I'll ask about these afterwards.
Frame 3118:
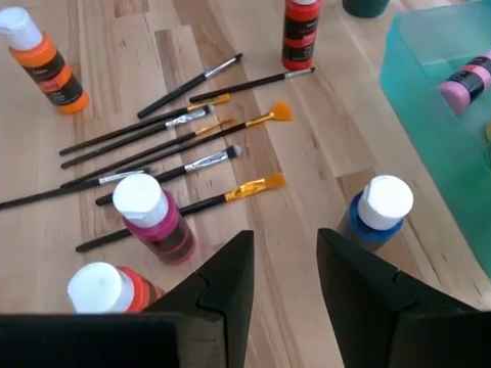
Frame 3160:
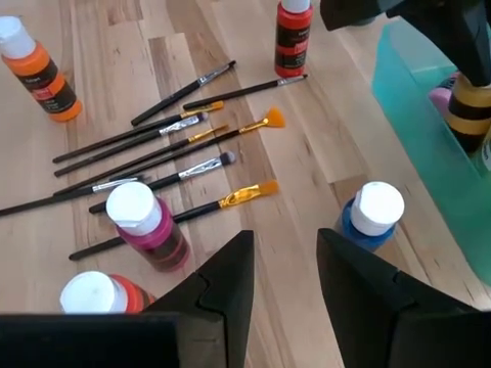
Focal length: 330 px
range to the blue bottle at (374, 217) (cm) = 18.1
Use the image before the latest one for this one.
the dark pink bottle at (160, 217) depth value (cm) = 19.9
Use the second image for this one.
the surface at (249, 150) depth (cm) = 32.3
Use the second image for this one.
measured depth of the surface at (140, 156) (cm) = 32.5
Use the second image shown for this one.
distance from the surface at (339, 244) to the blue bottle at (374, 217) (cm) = 10.1
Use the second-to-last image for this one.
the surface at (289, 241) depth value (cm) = 27.4
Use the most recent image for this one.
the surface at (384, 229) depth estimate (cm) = 18.7
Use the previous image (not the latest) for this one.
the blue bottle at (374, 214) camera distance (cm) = 18.2
